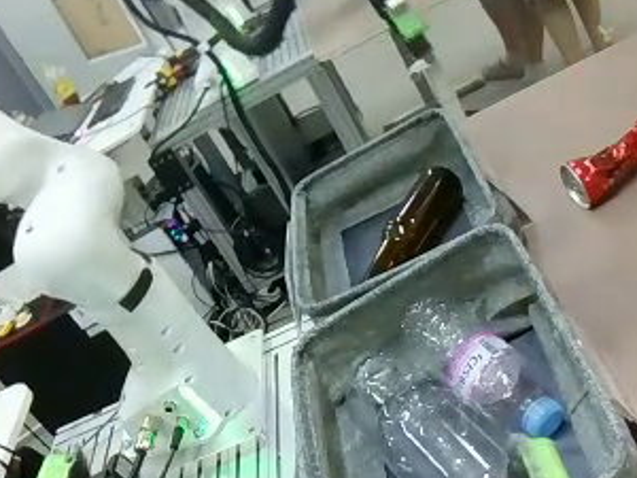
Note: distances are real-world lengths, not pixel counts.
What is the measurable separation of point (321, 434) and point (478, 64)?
2.290 metres

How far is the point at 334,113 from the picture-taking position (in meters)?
2.412

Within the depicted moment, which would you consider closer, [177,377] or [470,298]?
[470,298]

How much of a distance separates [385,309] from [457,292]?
0.214ft

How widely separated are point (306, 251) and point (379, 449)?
0.277 m

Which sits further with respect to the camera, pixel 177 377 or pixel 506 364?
pixel 177 377

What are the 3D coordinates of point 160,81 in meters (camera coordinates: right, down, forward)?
(-0.524, -0.527, 2.506)

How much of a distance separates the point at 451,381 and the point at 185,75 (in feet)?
6.787

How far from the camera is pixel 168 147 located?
2155 mm

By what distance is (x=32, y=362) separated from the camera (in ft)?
6.952

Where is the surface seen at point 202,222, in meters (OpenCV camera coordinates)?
(-0.363, -0.054, 2.411)

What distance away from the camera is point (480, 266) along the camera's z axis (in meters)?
0.652

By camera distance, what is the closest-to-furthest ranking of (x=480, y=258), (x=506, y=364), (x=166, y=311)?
(x=506, y=364) < (x=480, y=258) < (x=166, y=311)

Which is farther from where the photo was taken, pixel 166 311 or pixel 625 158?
pixel 166 311

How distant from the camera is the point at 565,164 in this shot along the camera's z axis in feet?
2.568

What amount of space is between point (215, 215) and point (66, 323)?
598 millimetres

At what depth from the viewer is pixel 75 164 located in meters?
0.876

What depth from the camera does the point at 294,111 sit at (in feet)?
8.792

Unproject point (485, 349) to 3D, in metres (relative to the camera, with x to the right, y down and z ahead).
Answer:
(0.131, 0.086, 0.593)

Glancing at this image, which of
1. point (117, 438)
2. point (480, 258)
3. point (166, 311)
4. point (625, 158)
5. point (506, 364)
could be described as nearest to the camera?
point (506, 364)

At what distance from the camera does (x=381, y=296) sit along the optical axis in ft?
2.162

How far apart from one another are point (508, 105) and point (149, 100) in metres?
1.529

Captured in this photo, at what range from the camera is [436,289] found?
2.172 feet
